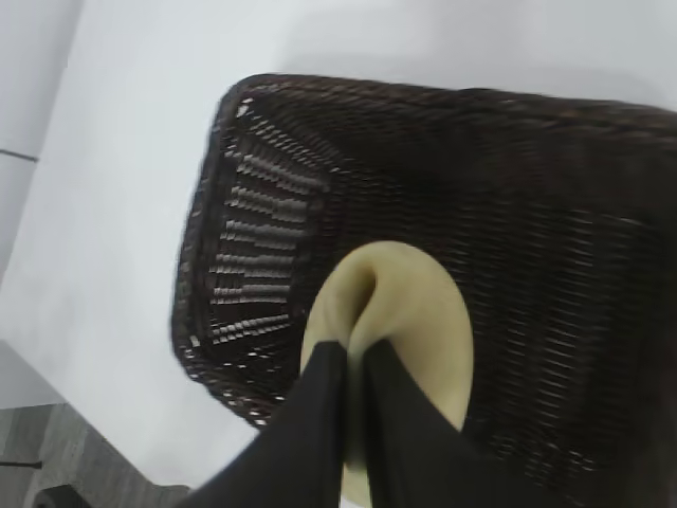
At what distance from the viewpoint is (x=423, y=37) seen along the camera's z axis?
1.251 ft

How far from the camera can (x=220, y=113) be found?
34.4 cm

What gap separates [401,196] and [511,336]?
116mm

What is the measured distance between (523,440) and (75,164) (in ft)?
1.919

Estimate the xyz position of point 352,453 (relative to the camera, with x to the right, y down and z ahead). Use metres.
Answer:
(0.002, 0.041, 0.107)

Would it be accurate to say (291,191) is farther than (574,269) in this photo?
Yes

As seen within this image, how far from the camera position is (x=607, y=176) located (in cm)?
24.8

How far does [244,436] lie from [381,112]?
284mm

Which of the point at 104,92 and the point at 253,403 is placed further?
the point at 104,92

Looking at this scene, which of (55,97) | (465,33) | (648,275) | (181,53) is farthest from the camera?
(55,97)

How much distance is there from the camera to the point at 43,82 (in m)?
0.703

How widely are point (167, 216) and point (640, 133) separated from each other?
43.0cm

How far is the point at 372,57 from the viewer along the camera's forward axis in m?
0.402

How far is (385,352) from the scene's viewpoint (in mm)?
109

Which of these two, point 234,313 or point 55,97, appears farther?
point 55,97

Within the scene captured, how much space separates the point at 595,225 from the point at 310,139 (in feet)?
0.608

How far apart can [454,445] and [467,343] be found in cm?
7.0

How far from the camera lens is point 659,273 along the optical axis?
0.279 meters

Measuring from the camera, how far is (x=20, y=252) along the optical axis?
2.337 ft

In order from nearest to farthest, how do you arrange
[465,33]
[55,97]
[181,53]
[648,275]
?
[648,275], [465,33], [181,53], [55,97]

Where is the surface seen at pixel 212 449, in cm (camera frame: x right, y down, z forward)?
(-10.7, 17.1, 45.0)

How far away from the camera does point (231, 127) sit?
344mm

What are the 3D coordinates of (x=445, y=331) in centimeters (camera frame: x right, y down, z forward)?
(2.7, 2.3, 13.9)
